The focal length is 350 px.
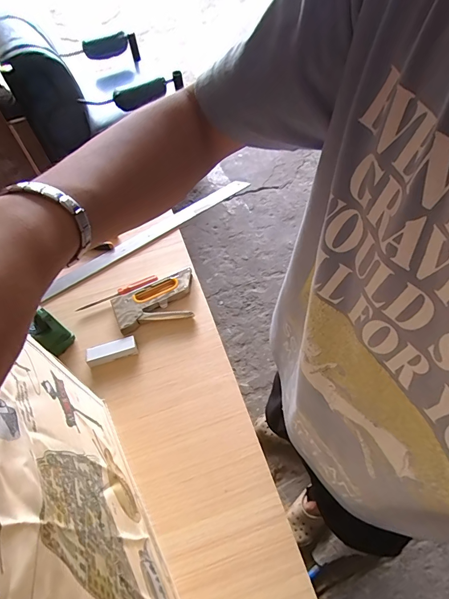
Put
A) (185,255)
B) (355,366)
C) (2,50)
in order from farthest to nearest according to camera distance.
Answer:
(2,50)
(185,255)
(355,366)

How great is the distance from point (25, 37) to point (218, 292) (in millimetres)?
1492

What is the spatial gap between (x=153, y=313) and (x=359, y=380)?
448 mm

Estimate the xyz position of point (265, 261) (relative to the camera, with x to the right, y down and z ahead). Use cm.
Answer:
(20.9, -19.1, 179.6)

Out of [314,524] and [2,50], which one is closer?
[314,524]

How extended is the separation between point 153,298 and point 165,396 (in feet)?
0.668

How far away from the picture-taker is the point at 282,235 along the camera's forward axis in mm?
1887

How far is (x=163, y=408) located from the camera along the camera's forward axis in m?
0.599

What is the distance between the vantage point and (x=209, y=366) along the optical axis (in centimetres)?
63.4

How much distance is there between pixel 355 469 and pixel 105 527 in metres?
0.260

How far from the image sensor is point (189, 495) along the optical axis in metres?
0.524

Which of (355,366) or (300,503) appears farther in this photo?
(300,503)

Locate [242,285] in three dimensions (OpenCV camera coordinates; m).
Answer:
(0.090, -0.066, 1.727)

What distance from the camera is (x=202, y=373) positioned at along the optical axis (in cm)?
62.7

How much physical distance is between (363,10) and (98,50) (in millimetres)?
2597

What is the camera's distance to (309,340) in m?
0.371

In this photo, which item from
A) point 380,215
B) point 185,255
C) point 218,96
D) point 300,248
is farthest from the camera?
point 185,255

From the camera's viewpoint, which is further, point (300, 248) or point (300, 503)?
point (300, 503)

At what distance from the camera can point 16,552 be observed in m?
0.205

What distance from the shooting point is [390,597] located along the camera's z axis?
3.472 feet

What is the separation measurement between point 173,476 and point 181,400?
0.116m

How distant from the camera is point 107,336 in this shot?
709mm

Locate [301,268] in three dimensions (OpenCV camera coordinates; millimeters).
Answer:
(90, -37, 411)
